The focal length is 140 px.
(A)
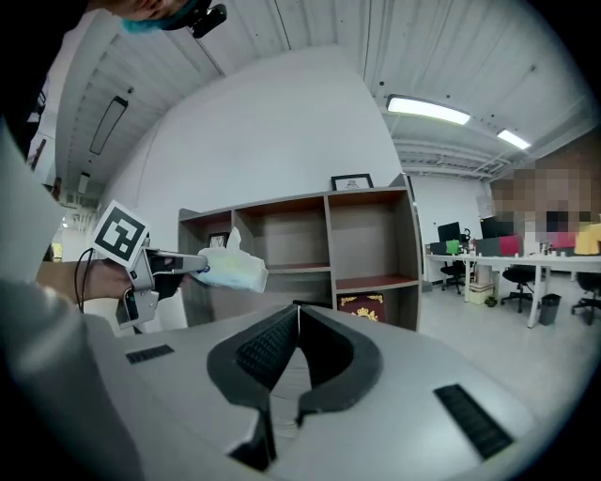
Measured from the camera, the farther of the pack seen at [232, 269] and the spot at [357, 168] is the spot at [357, 168].
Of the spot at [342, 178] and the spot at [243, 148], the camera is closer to the spot at [342, 178].
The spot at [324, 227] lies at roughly 52.1 centimetres from the camera.
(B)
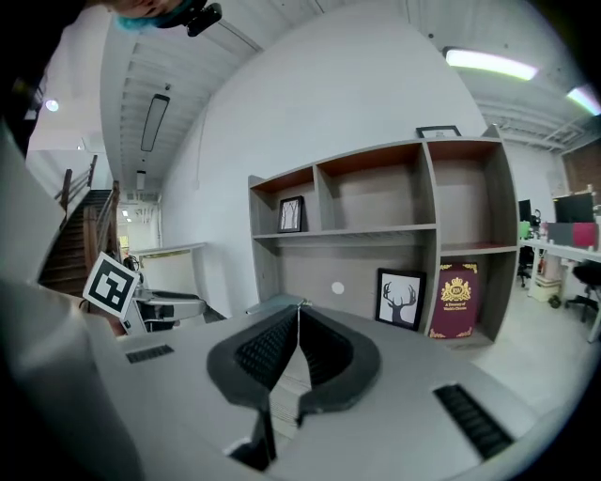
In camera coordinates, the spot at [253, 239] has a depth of 58.0 centimetres.
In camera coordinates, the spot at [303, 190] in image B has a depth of 58.3 centimetres.
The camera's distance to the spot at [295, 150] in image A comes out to 56.9 centimetres.
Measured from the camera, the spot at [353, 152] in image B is 34.0 centimetres away.
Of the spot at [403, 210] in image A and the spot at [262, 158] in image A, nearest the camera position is the spot at [403, 210] in image A.
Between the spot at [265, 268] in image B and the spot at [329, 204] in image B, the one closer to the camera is the spot at [329, 204] in image B.
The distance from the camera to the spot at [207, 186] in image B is 107.1 centimetres.
